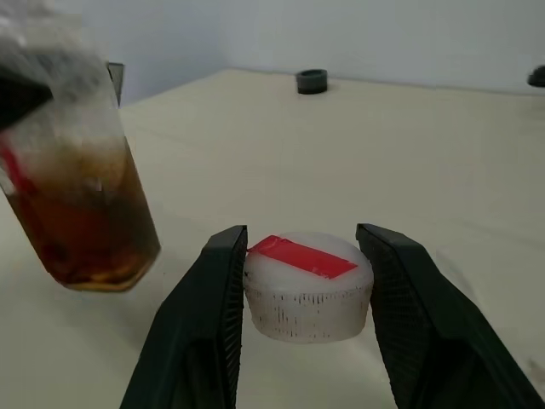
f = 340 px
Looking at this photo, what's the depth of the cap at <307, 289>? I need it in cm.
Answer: Close to 7.7cm.
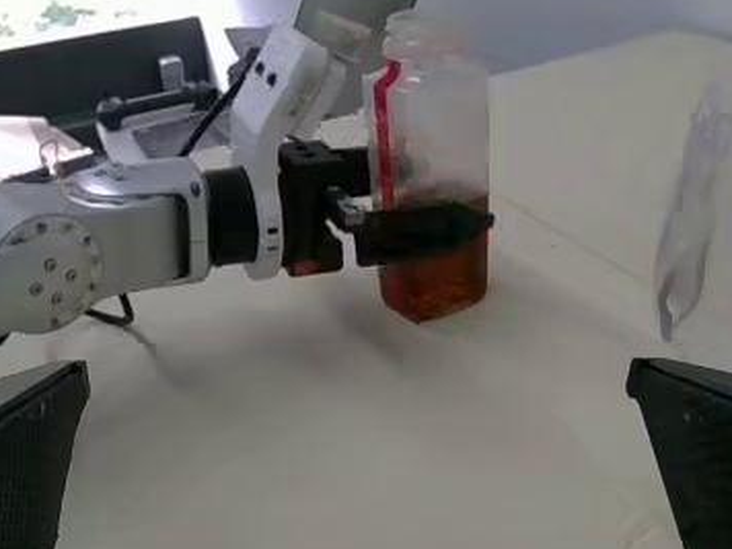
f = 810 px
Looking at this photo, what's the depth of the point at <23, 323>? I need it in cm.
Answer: Close to 34.4cm.
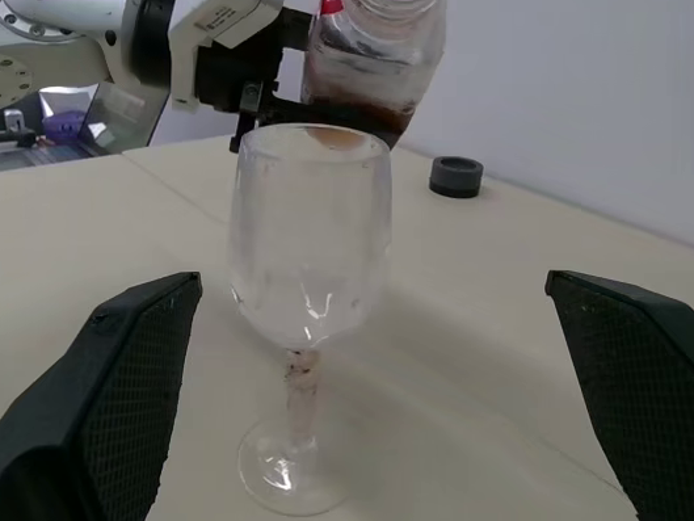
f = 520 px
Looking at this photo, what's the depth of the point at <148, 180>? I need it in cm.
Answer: Close to 60.3cm.
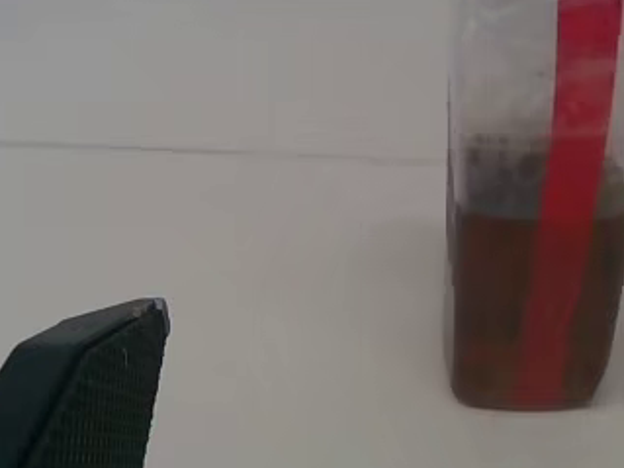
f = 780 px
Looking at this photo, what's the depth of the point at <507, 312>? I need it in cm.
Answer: Close to 18.5cm.
